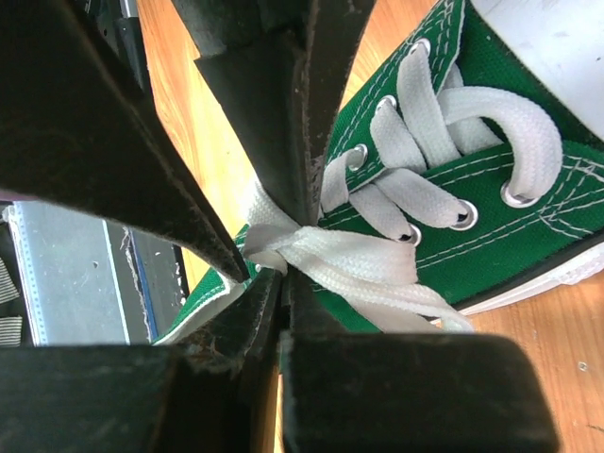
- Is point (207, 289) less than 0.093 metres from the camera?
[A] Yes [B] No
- B
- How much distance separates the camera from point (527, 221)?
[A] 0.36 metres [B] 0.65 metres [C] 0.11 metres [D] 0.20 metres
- C
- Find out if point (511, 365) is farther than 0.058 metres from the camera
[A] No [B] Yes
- A
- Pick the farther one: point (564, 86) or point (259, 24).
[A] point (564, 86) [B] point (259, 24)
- A
